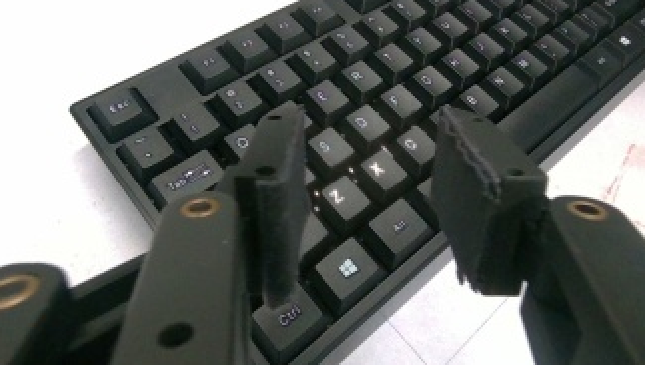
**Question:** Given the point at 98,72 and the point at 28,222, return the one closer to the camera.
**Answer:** the point at 28,222

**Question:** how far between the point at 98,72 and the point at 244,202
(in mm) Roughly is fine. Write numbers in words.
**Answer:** one hundred forty-seven millimetres

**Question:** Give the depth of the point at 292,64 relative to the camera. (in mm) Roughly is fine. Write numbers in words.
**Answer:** one hundred eighty-three millimetres

